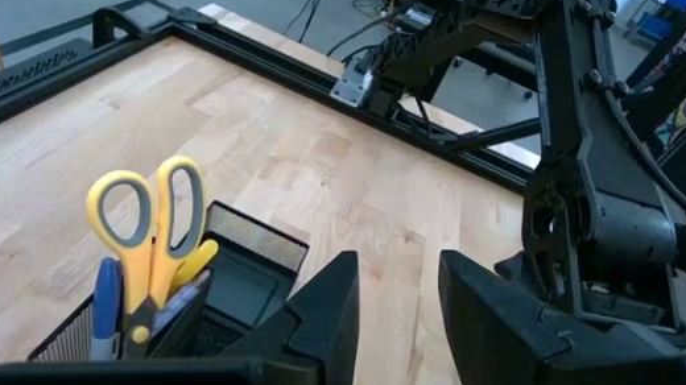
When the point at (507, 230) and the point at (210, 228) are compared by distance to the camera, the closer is the point at (210, 228).
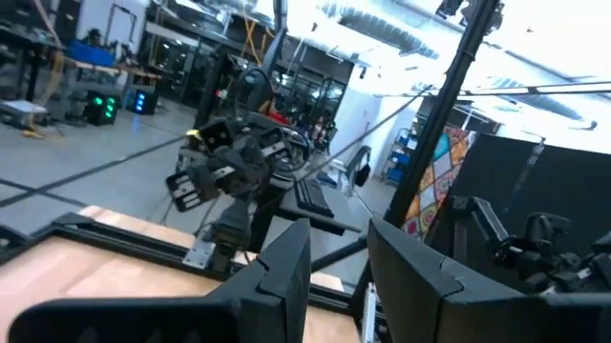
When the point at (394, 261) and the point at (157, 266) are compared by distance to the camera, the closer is the point at (394, 261).
